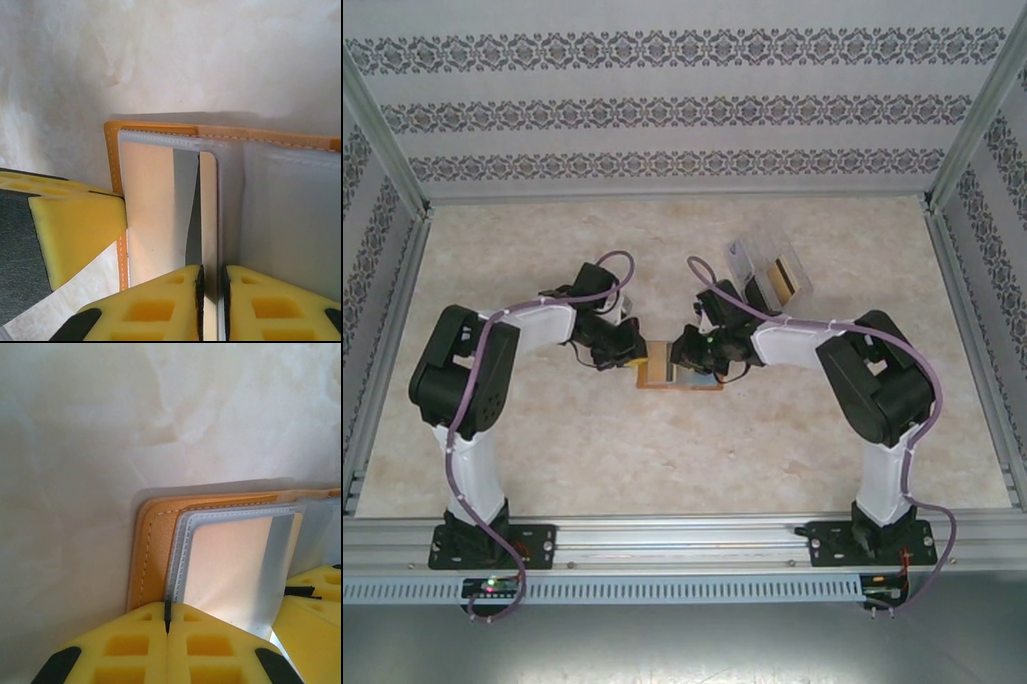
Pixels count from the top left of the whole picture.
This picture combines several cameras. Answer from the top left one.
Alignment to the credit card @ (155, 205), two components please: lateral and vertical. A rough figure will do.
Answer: Left 1 inch; up 1 inch.
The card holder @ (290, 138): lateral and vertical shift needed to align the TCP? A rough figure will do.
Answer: Right 1 inch; up 2 inches.
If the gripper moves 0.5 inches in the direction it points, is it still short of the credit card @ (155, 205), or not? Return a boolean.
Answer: True
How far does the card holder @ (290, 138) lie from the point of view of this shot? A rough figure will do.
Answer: 3 inches.
